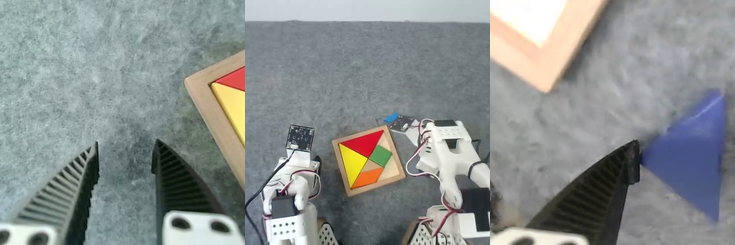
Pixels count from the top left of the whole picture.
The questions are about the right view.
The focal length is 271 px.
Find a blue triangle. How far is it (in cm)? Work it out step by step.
Pixel: (698, 143)
Edges: (642, 149), (720, 155)
Size in the image = √((720 - 642)² + (155 - 149)²) = 78 px
Physical size ≈ 3.1 cm
Depth = focal length · physical size / size in the image = 271 · 3.1 / 78 = 10.8 cm
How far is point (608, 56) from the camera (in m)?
0.10
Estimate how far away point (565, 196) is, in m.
0.09
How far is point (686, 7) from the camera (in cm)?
8.6
